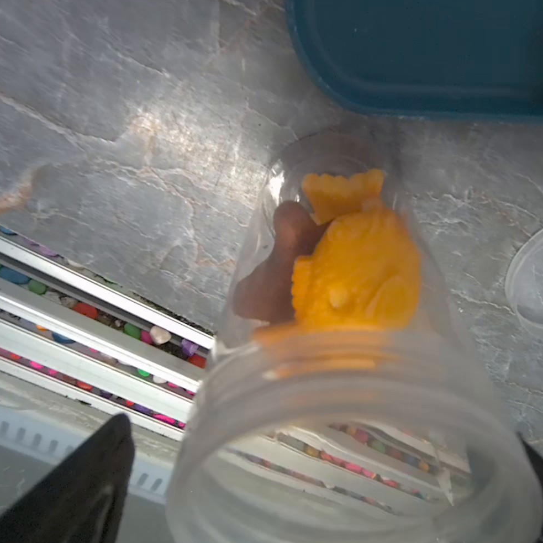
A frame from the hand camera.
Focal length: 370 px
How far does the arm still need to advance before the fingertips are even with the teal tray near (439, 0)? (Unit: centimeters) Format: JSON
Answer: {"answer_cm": 8.8}
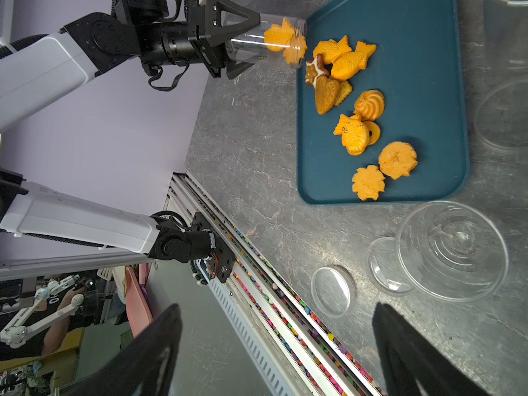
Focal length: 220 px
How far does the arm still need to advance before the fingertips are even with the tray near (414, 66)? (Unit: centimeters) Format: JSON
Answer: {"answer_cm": 25.1}
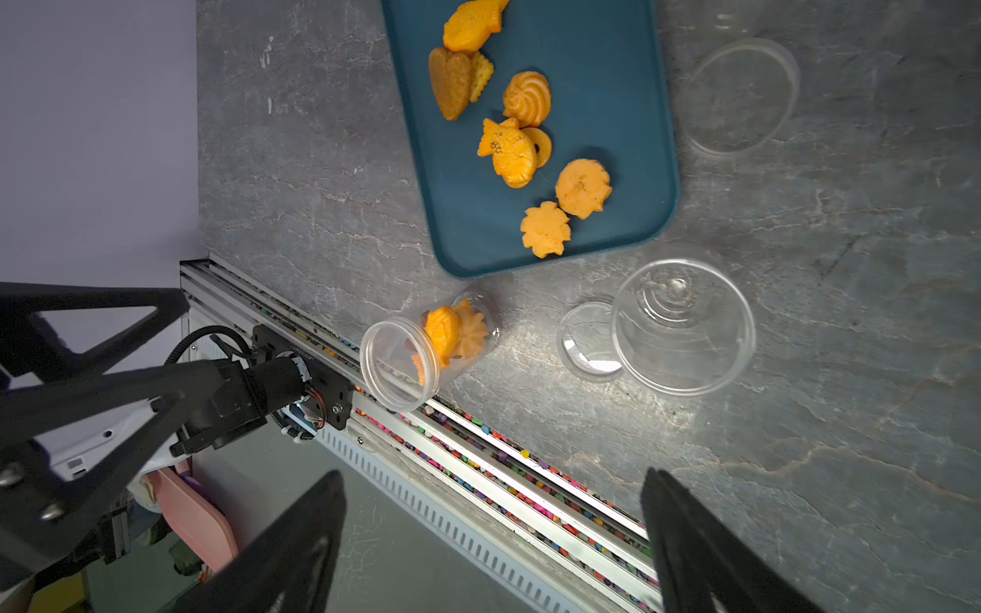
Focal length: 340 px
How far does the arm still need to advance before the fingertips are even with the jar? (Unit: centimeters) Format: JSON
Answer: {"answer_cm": 14.1}
